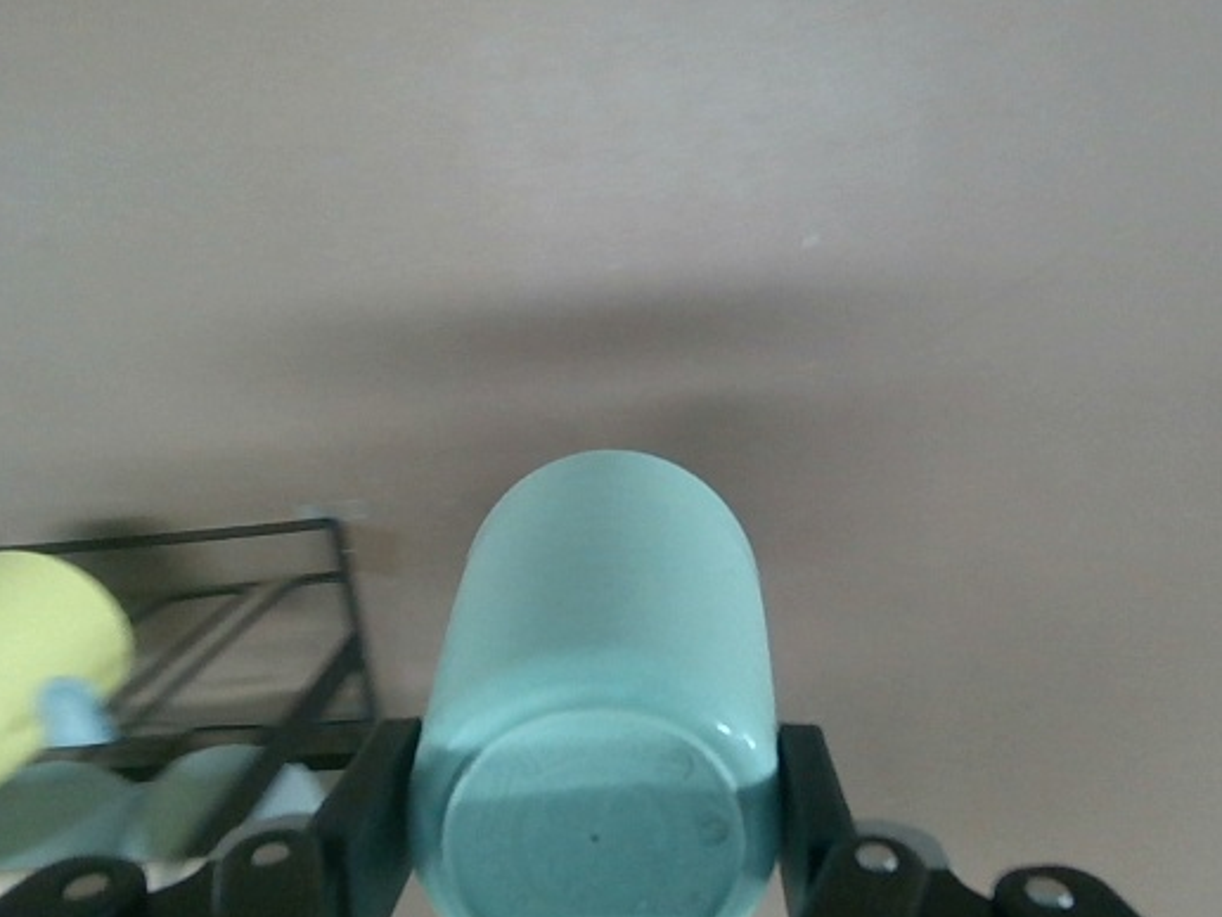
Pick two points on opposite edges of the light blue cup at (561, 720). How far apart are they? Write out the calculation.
Real span ≈ 5.3 cm
Edge pixels: (425, 720), (773, 720)
Span in the image = 773 - 425 = 348 px
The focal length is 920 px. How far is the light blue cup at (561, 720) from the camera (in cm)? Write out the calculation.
Depth = focal length * real span / span in the image = 920 * 5.3 / 348 = 14.0 cm
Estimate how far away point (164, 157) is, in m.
0.400
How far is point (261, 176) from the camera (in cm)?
40.2
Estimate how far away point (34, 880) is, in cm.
10.7
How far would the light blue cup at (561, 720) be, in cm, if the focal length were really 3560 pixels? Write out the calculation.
Depth = focal length * real span / span in the image = 3560 * 5.3 / 348 = 54.2 cm
